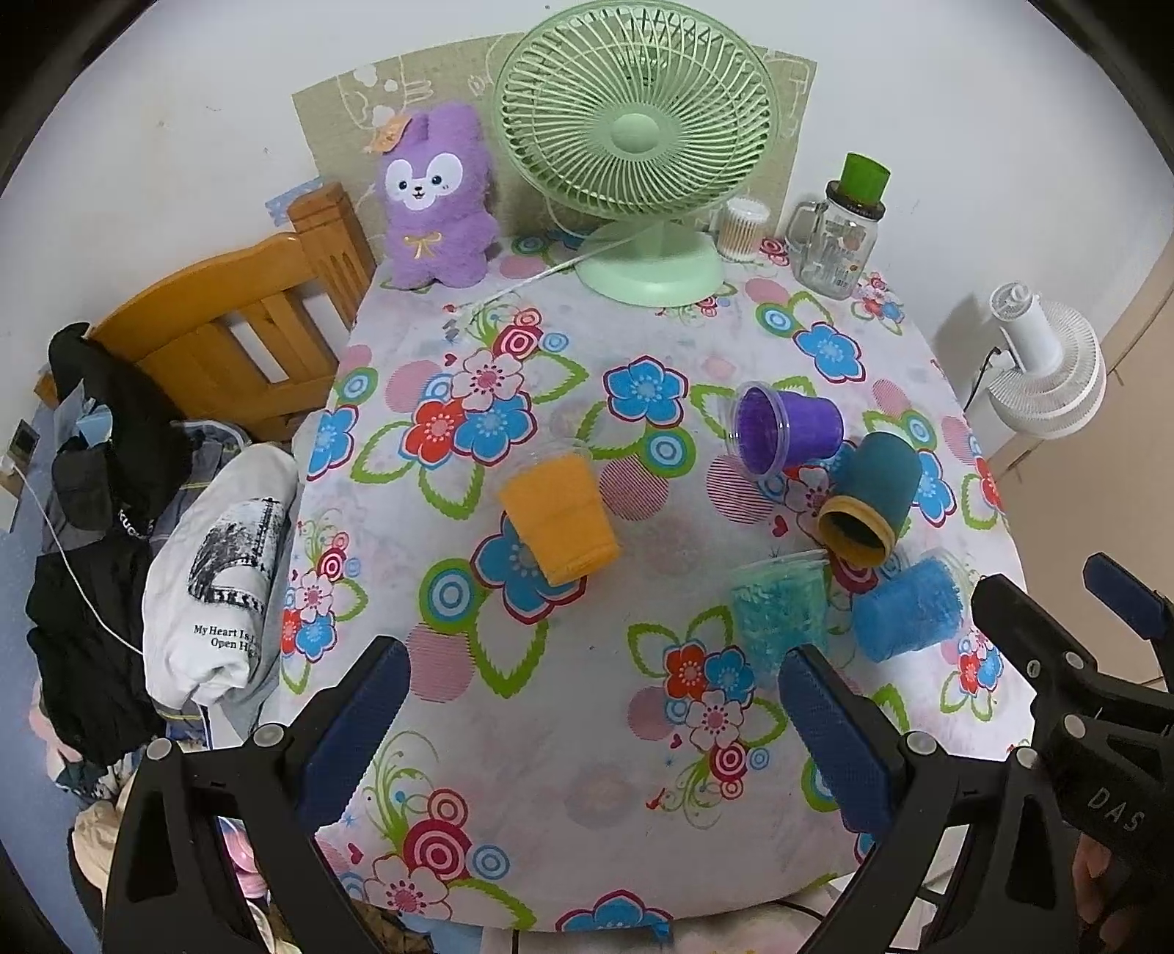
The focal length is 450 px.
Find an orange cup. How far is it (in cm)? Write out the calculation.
Location: (560, 518)
Edges: (513, 524), (600, 496)
Size in the image = sqrt((600 - 513)^2 + (524 - 496)^2) = 91 px
True size ≈ 6.1 cm
Depth = focal length * true size / size in the image = 450 * 6.1 / 91 = 30.2 cm
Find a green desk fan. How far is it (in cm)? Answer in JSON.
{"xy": [639, 147], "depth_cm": 24.8}
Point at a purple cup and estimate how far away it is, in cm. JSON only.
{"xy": [789, 430], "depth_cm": 29.8}
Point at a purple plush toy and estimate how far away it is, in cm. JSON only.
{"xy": [437, 199], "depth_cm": 37.3}
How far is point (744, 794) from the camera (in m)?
0.257
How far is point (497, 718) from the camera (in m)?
0.286
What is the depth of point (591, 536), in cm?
29.3
